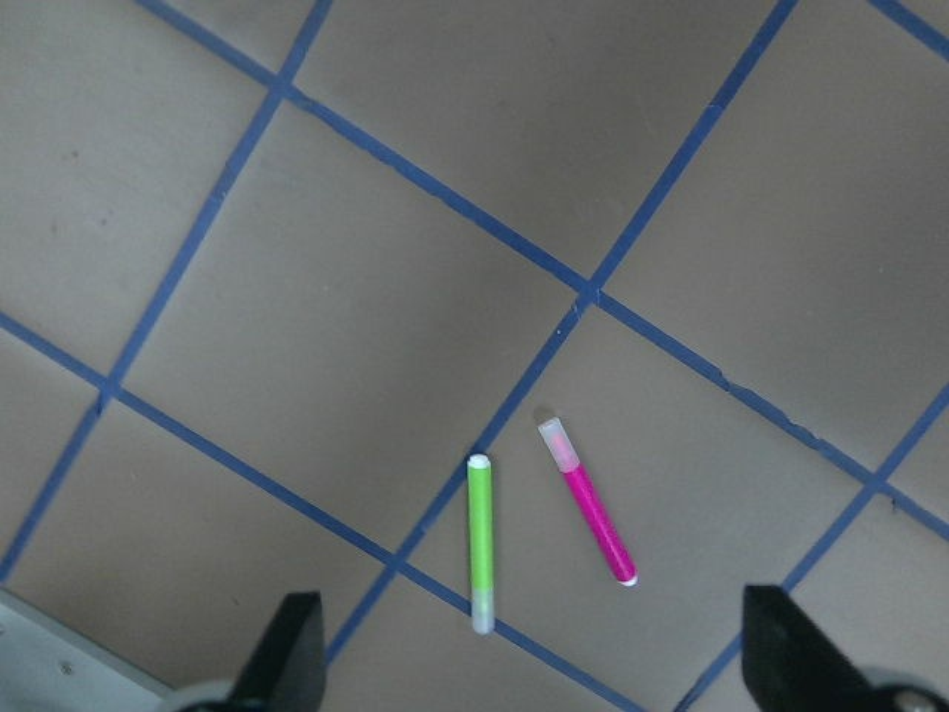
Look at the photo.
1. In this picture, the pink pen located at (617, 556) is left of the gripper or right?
right
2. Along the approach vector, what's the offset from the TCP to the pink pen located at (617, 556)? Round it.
31 cm
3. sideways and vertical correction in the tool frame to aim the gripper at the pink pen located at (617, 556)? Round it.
right: 9 cm, down: 12 cm
